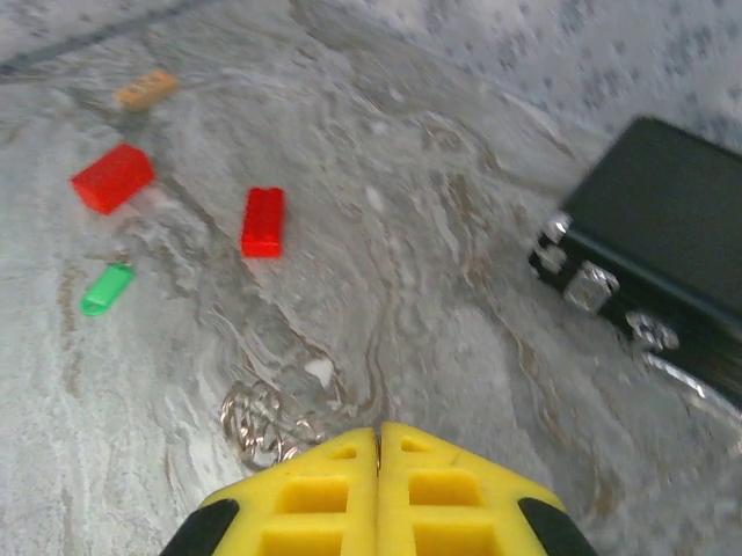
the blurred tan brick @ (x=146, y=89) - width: 35mm
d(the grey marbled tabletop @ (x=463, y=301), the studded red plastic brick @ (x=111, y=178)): 313mm
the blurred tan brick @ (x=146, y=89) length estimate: 66mm
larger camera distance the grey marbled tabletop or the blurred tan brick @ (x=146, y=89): The blurred tan brick
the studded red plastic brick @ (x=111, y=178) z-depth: 383mm
